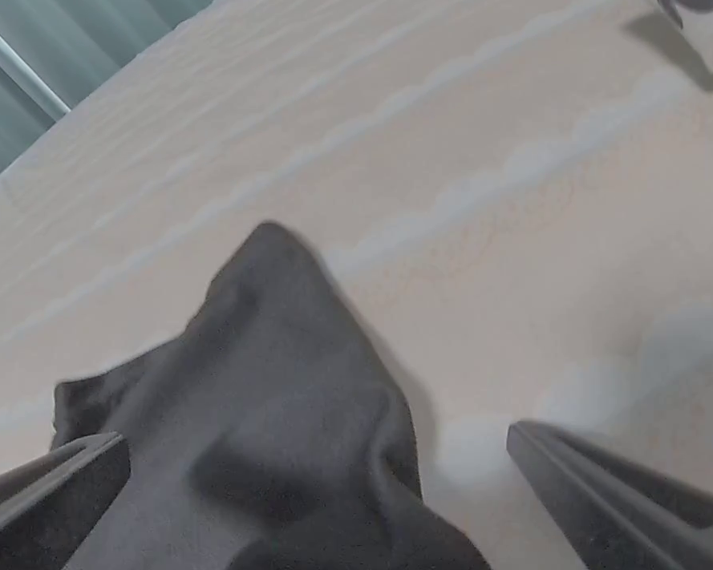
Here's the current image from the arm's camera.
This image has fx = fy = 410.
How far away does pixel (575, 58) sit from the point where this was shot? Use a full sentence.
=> Pixel (575, 58) appears at a camera distance of 0.151 meters.
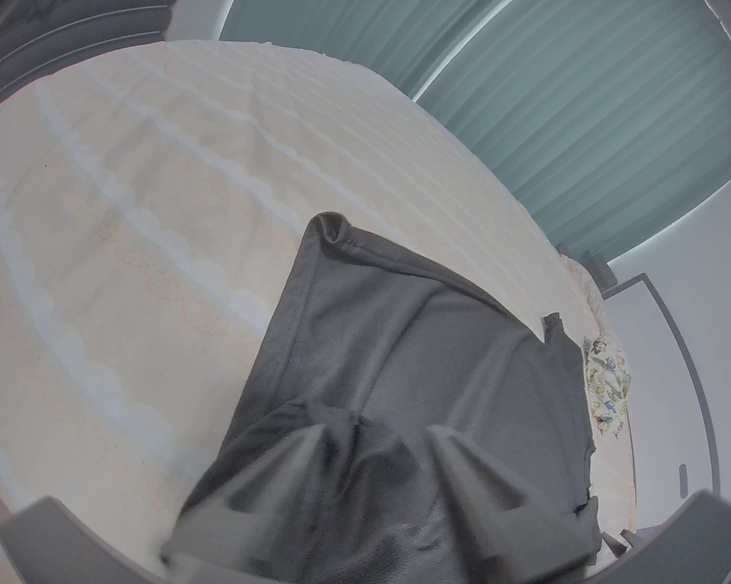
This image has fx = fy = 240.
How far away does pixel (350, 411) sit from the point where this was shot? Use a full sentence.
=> Pixel (350, 411) appears at a camera distance of 0.113 meters.
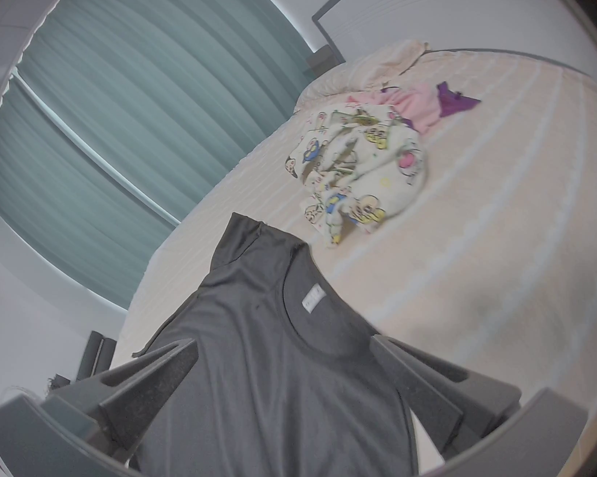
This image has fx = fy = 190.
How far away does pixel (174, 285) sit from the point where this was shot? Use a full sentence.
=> Pixel (174, 285) appears at a camera distance of 0.549 meters.
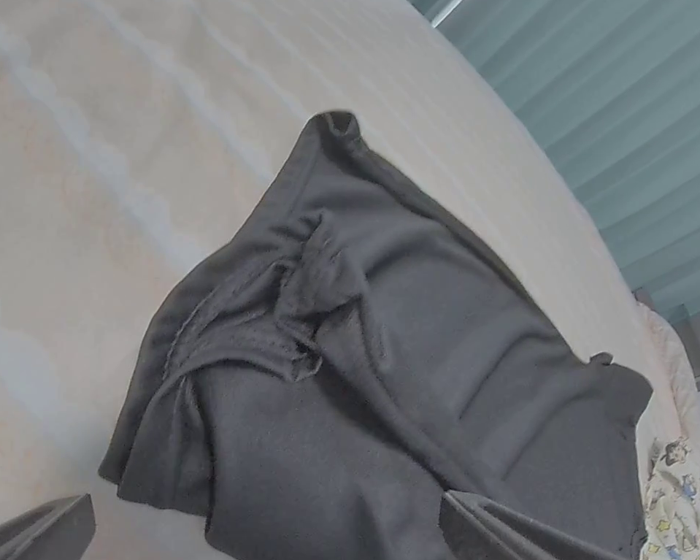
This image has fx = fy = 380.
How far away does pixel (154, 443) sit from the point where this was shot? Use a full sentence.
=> Pixel (154, 443) appears at a camera distance of 0.093 meters.
